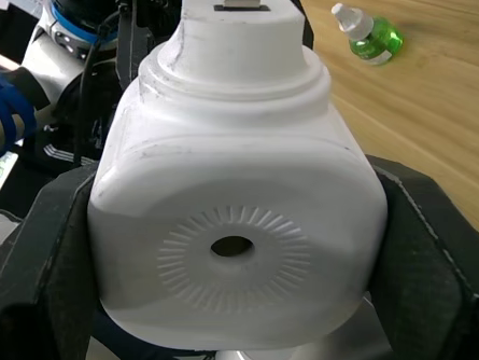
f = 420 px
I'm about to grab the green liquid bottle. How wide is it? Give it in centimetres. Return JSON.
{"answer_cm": 3.7}
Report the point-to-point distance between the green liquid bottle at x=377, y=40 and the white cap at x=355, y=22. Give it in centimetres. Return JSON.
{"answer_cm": 3.0}
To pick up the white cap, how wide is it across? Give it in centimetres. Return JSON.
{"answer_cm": 2.6}
